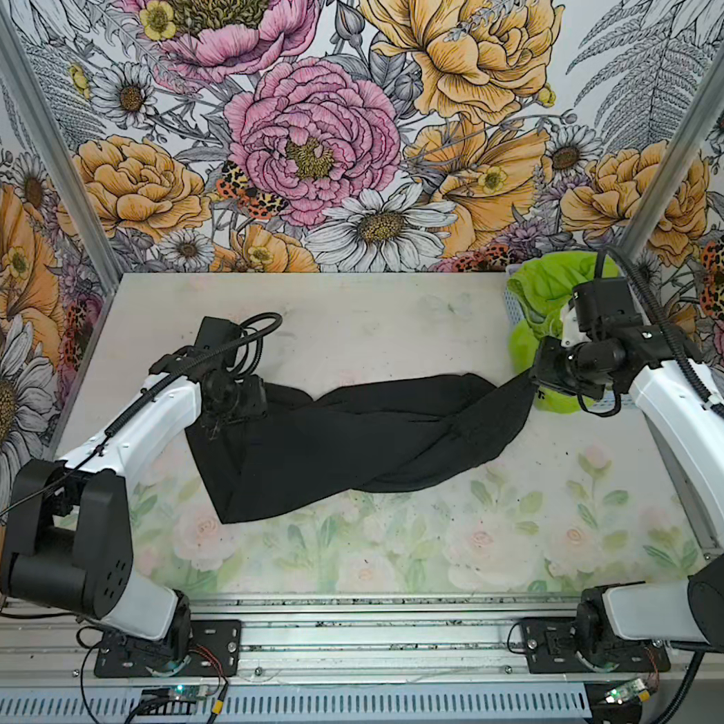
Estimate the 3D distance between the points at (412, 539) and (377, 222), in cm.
65.3
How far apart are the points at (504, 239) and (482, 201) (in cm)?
12.8
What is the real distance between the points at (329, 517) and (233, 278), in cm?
63.6
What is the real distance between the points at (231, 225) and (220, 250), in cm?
8.2
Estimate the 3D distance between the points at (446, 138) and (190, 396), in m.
0.706
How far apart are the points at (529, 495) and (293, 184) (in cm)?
74.1
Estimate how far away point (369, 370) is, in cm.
107.8
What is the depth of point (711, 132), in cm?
95.5
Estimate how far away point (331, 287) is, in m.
1.248
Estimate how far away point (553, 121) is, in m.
0.983
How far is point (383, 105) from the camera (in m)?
0.964
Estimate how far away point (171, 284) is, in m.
1.244
